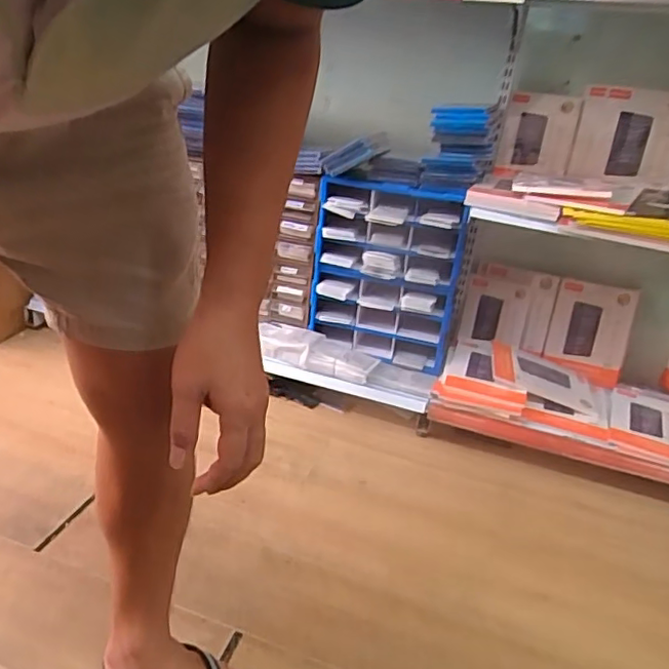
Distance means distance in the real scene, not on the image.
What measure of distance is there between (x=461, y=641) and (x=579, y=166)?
107.7 centimetres

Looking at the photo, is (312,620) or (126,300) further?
(312,620)

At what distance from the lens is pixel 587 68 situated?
4.748 ft

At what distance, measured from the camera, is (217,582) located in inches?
41.43

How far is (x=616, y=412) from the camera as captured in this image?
146.9cm

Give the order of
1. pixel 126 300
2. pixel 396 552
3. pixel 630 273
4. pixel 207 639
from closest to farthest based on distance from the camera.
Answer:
pixel 126 300 → pixel 207 639 → pixel 396 552 → pixel 630 273

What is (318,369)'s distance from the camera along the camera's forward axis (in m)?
1.508

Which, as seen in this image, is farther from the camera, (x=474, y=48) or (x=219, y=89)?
(x=474, y=48)

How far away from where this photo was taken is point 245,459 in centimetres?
50.3

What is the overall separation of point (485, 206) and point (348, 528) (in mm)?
740

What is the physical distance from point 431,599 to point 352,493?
323 millimetres

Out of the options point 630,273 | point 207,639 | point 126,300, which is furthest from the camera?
point 630,273

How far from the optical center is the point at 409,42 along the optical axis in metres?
1.416

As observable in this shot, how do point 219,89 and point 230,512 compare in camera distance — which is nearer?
point 219,89

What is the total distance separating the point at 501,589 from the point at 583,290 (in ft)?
2.818

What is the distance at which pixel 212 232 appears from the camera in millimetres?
497

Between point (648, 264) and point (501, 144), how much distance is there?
50.0 centimetres

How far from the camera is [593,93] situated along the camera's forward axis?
4.648 ft

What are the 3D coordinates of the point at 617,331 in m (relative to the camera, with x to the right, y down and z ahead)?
(0.758, -0.007, 1.588)

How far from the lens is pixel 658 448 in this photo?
140.4cm

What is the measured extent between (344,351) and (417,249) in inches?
12.95

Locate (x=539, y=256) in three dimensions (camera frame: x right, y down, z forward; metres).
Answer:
(0.559, -0.214, 1.617)

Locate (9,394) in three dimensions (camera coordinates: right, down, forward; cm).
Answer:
(-78.6, 14.5, 143.3)
